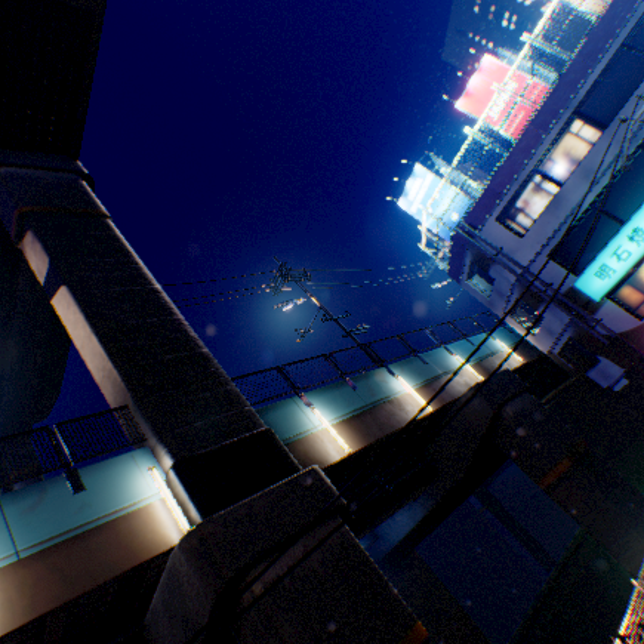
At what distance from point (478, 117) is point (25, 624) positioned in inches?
1062

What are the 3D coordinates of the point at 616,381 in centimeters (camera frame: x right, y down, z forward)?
(1316, 267, 2192)

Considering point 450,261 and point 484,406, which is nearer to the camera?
point 484,406

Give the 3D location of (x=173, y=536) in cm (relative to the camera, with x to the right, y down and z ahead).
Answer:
(-327, 472, 1026)

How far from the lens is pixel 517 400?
2083 centimetres

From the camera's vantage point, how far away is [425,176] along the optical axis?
88.7ft

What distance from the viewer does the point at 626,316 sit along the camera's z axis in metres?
20.5

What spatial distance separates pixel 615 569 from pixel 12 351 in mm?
40013

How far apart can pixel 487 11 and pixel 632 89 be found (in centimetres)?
6133

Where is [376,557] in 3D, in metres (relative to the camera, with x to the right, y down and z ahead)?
(2.73, 12.01, 24.33)

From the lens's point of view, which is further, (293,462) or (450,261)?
(450,261)

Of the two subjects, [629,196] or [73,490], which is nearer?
[73,490]

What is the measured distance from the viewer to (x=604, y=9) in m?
21.2

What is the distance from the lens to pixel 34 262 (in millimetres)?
15453

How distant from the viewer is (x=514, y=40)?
67303 mm

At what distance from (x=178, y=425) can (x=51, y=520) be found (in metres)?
3.35

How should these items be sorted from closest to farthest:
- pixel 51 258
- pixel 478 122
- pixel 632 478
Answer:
pixel 51 258 → pixel 478 122 → pixel 632 478

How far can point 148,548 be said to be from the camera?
9.82m

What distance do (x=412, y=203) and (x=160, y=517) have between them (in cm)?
2277

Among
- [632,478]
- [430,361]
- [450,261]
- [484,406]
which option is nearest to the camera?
[484,406]

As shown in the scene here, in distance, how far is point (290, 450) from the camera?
13.7m

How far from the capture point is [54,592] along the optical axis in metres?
8.45

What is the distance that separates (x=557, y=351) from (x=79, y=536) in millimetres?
22451
